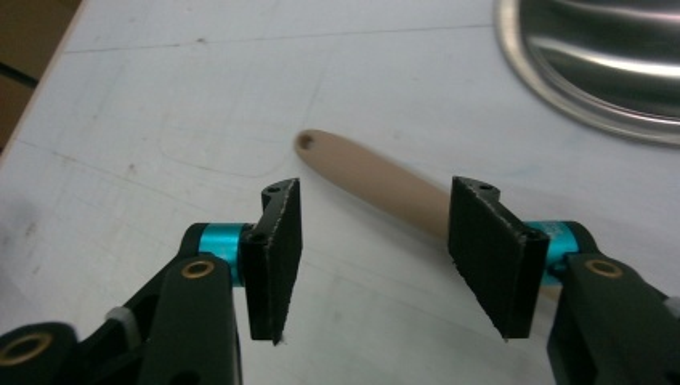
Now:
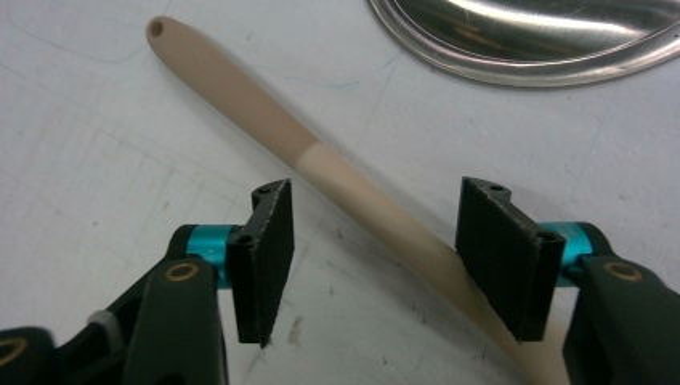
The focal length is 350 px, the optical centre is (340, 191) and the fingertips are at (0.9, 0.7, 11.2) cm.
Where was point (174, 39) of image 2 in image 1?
[326, 148]
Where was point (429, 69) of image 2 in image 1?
[623, 142]
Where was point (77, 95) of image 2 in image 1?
[226, 210]
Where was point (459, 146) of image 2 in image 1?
out of view
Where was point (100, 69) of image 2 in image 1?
[246, 184]
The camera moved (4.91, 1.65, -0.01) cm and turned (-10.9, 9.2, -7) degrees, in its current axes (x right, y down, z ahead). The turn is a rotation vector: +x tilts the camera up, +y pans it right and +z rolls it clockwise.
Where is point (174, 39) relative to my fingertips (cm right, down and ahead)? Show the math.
In image 1: (326, 148)
Lens distortion: small
With the camera's turn undone = (326, 148) rotated by (10.9, -9.2, 7) degrees = (277, 71)
Parallax in x = 277 - 174 = 103 px
Pixels from centre = 277 - 340 = -63 px
Depth = (focal length * move right - pixels from centre * move ahead) / parallax = (350 * 4.91 - (-63) * (-0.01)) / 103 = (1718.5 - 0.63) / 103 = 1717.87 / 103 = 16.7 cm
Right of the camera = (x - centre x) * depth / focal length = (174 - 340) * 16.7 / 350 = -7.9 cm
Down from the camera = (y - centre y) * depth / focal length = (39 - 191) * 16.7 / 350 = -7.3 cm
From the fingertips = (right, down, depth) - fingertips = (-7.9, -7.3, 16.7) - (0.9, 0.7, 11.2) = (-8.8, -8.0, 5.5) cm
Between the fingers? no
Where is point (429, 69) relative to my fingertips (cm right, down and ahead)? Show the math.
In image 1: (623, 142)
Lens distortion: small
With the camera's turn undone = (623, 142) rotated by (10.9, -9.2, 7) degrees = (555, 111)
Parallax in x = 555 - 429 = 126 px
Pixels from centre = 555 - 340 = 215 px
Depth = (focal length * move right - pixels from centre * move ahead) / parallax = (350 * 4.91 - 215 * (-0.01)) / 126 = (1718.5 - (-2.15)) / 126 = 1720.65 / 126 = 13.7 cm
Right of the camera = (x - centre x) * depth / focal length = (429 - 340) * 13.7 / 350 = 3.5 cm
Down from the camera = (y - centre y) * depth / focal length = (69 - 191) * 13.7 / 350 = -4.8 cm
From the fingertips = (right, down, depth) - fingertips = (3.5, -4.8, 13.7) - (0.9, 0.7, 11.2) = (2.6, -5.5, 2.5) cm
Between the fingers? no
